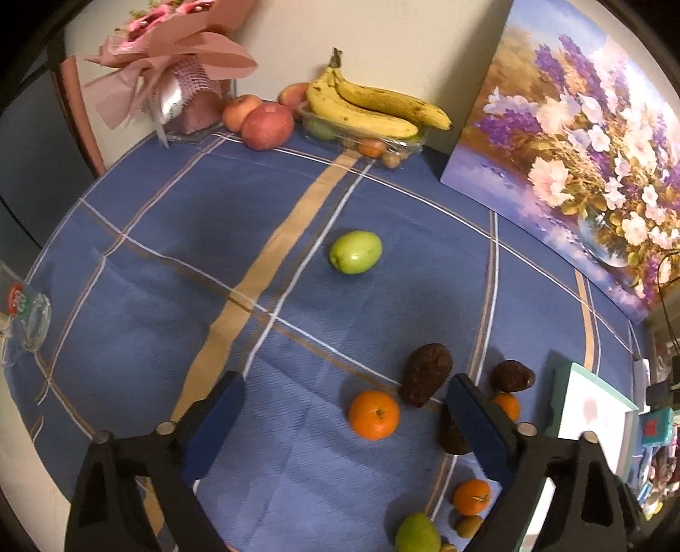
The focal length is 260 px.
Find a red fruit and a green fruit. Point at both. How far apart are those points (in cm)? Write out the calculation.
Red fruit: at (267, 127), depth: about 28.4 cm
Green fruit: at (355, 252), depth: about 22.8 cm
Offset across the image: about 22.0 cm
Depth offset = 28.4 - 22.8 = 5.6 cm
Distance = sqrt(offset across the image^2 + depth offset^2) = sqrt(22.0^2 + 5.6^2) = 22.7 cm
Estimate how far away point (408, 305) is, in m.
0.244
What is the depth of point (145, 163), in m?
0.292
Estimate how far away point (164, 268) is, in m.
0.222
